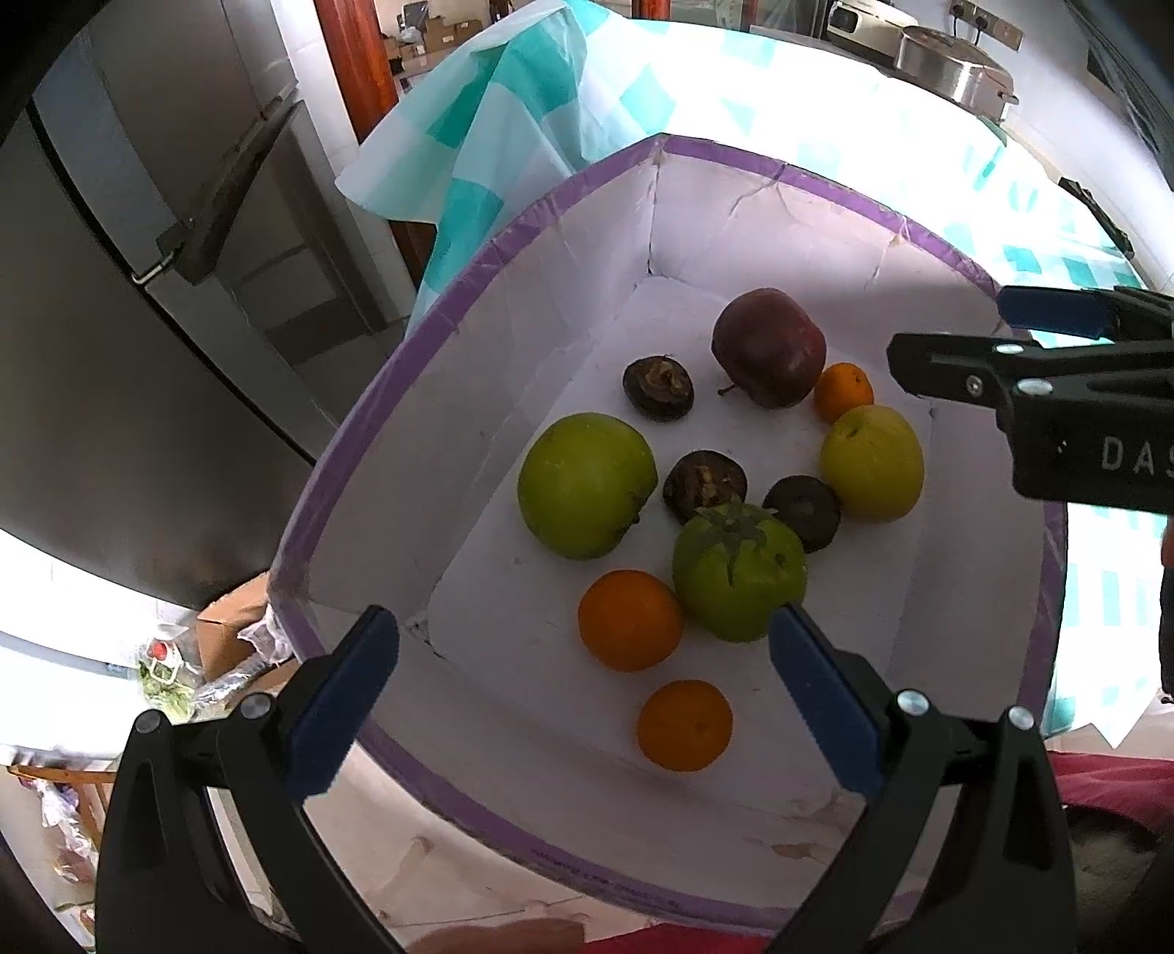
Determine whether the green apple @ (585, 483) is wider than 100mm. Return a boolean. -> False
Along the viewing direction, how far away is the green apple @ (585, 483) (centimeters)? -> About 18.7cm
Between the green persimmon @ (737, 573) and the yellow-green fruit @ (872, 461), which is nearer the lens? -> The green persimmon
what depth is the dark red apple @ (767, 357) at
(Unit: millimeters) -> About 221mm
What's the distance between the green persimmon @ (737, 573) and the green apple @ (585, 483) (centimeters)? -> About 7.2cm
